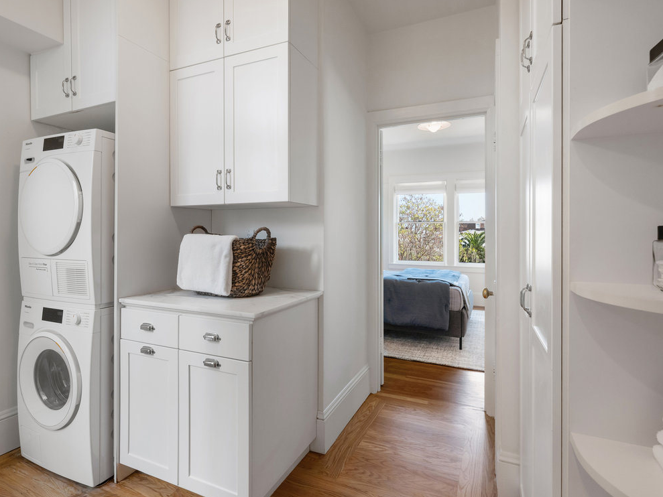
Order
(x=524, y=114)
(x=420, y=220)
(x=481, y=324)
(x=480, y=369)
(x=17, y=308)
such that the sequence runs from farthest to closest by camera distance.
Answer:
(x=420, y=220)
(x=481, y=324)
(x=480, y=369)
(x=17, y=308)
(x=524, y=114)

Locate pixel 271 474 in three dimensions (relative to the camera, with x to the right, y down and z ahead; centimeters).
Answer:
(-28, 103, 160)

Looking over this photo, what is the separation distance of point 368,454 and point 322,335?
0.72 meters

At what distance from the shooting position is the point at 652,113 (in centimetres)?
61

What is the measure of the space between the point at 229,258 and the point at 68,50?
1.59m

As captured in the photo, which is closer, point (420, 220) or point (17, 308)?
point (17, 308)

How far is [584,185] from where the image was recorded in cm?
73

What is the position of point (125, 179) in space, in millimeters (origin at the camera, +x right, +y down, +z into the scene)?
(-1048, -352, 1753)

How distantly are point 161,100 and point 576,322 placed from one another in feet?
7.07

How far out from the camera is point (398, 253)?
6.68 m

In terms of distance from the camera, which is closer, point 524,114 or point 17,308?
point 524,114

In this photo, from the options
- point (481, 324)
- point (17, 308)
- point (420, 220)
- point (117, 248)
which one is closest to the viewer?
point (117, 248)

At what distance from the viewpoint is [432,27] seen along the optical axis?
2685 mm

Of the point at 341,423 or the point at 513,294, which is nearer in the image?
the point at 513,294

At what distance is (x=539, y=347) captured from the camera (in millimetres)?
1083

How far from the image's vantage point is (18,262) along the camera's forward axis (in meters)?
2.09

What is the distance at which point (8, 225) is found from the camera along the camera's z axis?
2017 millimetres

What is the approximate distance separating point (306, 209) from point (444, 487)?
1623mm

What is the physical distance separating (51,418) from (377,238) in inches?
90.5

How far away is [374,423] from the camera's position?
235 cm

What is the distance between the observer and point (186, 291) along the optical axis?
6.65ft

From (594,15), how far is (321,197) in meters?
1.48

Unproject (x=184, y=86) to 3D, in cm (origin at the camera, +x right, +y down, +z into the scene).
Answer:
(-84, -93, 198)
